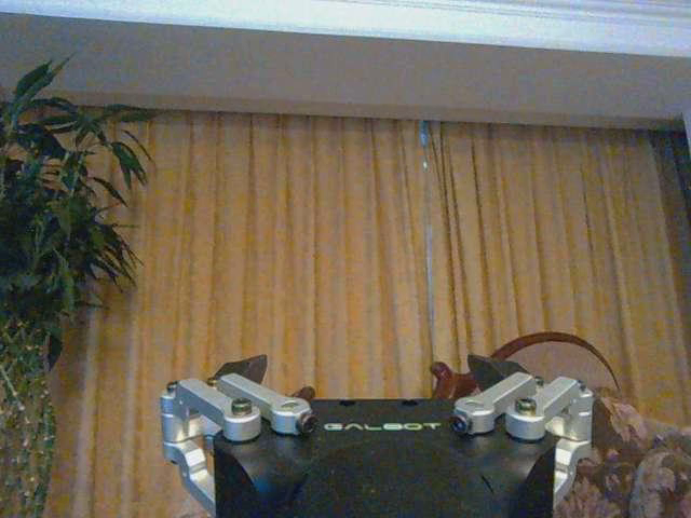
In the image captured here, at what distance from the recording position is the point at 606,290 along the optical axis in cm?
252.3

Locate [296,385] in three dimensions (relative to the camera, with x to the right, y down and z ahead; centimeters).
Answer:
(-26.0, 61.7, 215.8)

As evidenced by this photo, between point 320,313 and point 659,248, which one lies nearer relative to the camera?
point 320,313

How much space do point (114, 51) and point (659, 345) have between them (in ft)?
10.557

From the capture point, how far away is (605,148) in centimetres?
269.9

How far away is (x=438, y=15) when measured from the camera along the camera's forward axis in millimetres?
1736

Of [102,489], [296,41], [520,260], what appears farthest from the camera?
[520,260]

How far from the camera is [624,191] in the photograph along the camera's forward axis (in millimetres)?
2660

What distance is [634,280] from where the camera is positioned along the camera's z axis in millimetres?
2560

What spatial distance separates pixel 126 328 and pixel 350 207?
1309 millimetres

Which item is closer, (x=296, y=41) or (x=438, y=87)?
(x=296, y=41)

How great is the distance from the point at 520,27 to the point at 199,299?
76.46 inches

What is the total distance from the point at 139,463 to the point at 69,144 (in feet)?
5.157

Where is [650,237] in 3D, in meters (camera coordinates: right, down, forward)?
(1.884, -0.165, 2.623)

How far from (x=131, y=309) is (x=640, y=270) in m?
2.918

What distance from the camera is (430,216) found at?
7.974ft

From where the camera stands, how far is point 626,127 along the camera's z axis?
8.740ft

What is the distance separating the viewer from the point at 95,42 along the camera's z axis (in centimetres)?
168.1

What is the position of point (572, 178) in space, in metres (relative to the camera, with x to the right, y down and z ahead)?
(1.400, -0.534, 2.628)

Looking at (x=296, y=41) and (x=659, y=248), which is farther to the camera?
(x=659, y=248)

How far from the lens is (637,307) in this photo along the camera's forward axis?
8.304ft

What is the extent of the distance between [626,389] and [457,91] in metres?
1.895

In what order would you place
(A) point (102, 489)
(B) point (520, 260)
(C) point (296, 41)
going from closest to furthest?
(C) point (296, 41) < (A) point (102, 489) < (B) point (520, 260)
